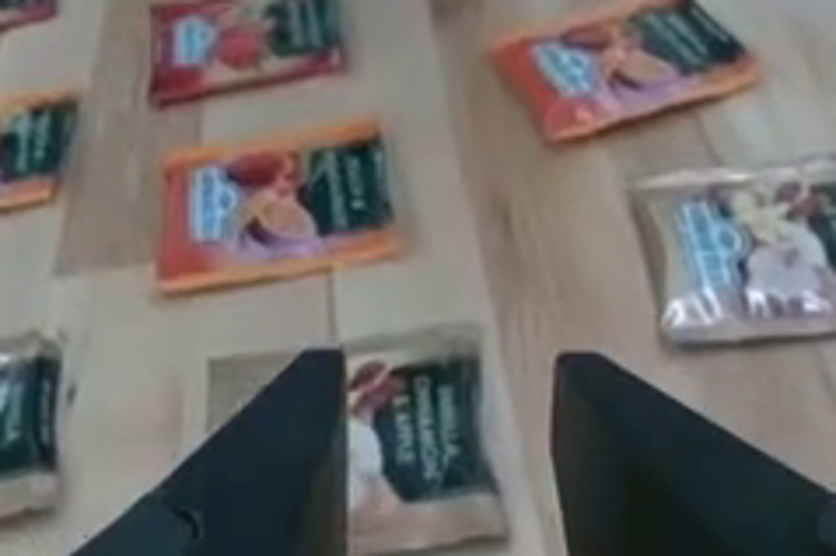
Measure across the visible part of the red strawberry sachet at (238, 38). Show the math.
Real size ≈ 7.4 cm
Edge pixels: (151, 56), (336, 19)
Size in the image = √((336 − 151)² + (56 − 19)²) = 189 px
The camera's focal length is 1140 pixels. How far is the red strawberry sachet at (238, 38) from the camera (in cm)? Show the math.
Depth = focal length × real size ÷ size in the image = 1140 × 7.4 ÷ 189 = 44.6 cm
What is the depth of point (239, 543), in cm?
6.8
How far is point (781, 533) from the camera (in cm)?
6.9
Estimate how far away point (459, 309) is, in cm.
32.0
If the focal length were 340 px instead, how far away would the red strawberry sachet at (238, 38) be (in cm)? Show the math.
Depth = focal length × real size ÷ size in the image = 340 × 7.4 ÷ 189 = 13.3 cm
